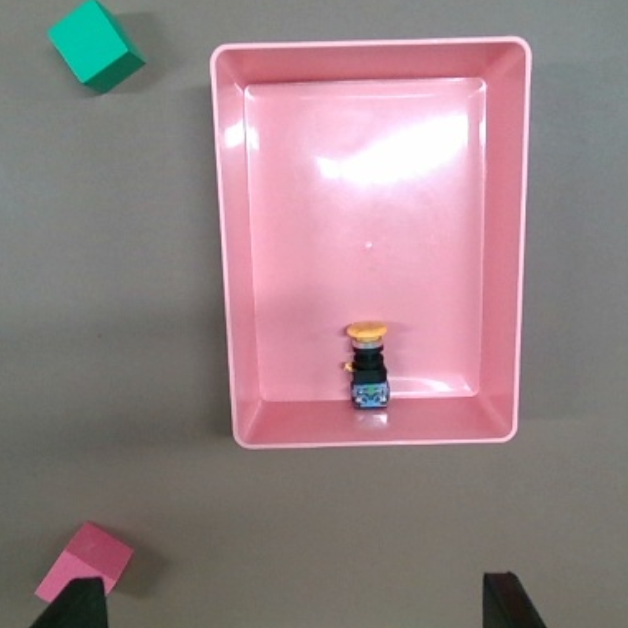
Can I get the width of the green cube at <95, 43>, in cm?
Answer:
5.5 cm
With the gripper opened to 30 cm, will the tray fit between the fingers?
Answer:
Yes
